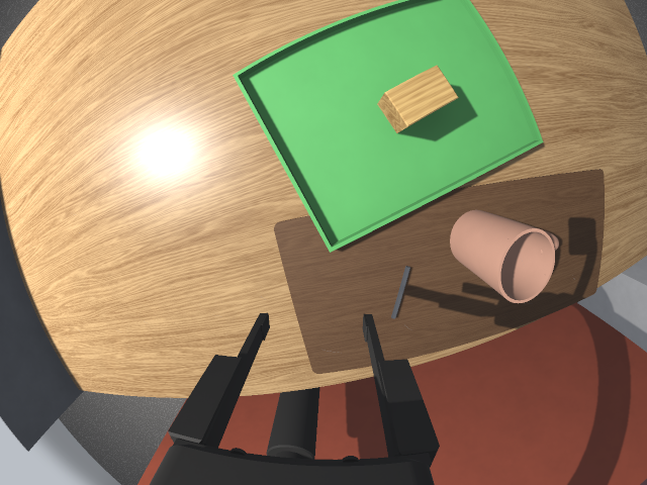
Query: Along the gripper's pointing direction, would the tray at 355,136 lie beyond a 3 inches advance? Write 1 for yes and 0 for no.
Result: 1
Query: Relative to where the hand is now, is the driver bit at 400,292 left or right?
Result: Right.
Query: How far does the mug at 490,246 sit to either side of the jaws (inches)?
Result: Right by 6.1 inches.
